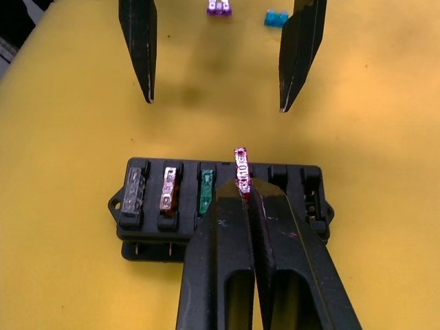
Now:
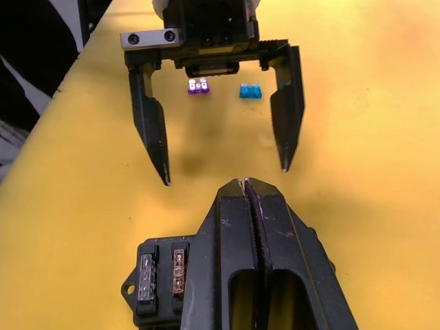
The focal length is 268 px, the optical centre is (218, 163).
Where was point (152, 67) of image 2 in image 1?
out of view
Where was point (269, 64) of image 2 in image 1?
out of view
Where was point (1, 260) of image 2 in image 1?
out of view
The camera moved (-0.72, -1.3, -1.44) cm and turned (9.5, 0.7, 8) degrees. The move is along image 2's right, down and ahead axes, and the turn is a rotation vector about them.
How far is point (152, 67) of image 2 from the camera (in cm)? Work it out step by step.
In image 1: out of view, so can't triangulate
Depth by eye ~ 15.5 cm
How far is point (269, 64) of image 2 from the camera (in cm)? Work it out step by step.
In image 1: out of view, so can't triangulate
Depth by eye ~ 17.1 cm
